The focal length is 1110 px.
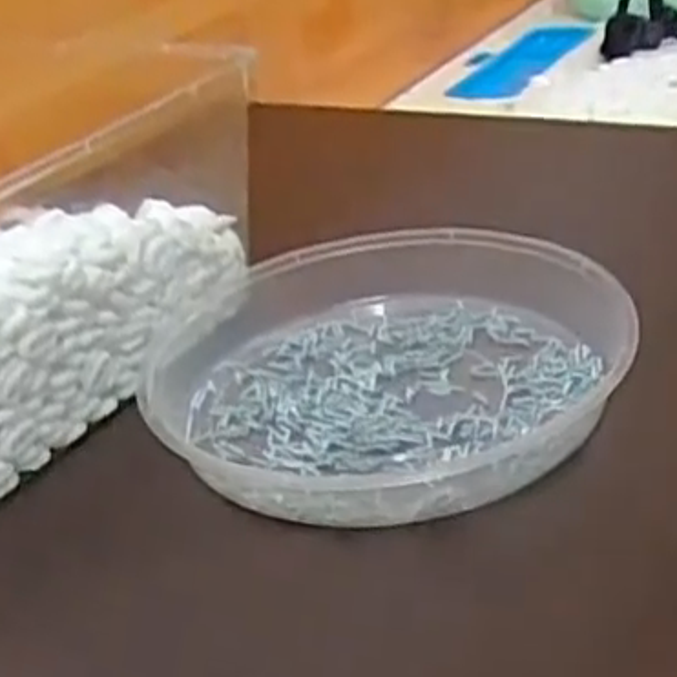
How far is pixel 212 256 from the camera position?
61.1 centimetres

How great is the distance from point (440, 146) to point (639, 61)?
485mm

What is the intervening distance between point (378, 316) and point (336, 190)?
0.434 meters

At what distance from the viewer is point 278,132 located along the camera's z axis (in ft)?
3.343

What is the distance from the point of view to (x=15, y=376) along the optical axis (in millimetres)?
507

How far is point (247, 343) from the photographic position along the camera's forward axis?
1.996 ft

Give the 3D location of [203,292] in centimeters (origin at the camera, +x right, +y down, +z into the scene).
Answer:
(-7.3, -2.5, 60.8)

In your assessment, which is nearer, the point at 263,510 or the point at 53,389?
the point at 263,510

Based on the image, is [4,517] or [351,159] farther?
[351,159]

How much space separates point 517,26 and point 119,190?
3.503 ft

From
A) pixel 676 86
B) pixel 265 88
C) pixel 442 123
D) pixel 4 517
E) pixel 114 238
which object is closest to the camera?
pixel 4 517

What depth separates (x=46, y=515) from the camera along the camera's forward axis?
51.1 cm

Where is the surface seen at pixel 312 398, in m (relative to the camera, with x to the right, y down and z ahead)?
(-0.013, 0.030, 0.554)

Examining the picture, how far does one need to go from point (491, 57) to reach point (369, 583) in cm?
115.9

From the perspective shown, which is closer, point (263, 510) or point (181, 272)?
point (263, 510)

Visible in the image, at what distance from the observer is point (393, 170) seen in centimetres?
100.3

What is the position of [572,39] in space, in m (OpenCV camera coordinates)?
(0.319, -0.409, 1.512)

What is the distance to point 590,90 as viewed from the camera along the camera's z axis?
1.291 meters

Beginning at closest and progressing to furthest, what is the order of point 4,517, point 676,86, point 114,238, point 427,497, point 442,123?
point 427,497 < point 4,517 < point 114,238 < point 442,123 < point 676,86

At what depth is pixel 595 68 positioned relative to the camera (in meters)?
1.319

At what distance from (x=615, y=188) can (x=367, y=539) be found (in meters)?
0.586

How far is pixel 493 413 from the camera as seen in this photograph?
1.690 ft

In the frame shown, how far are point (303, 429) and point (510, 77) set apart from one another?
3.352ft
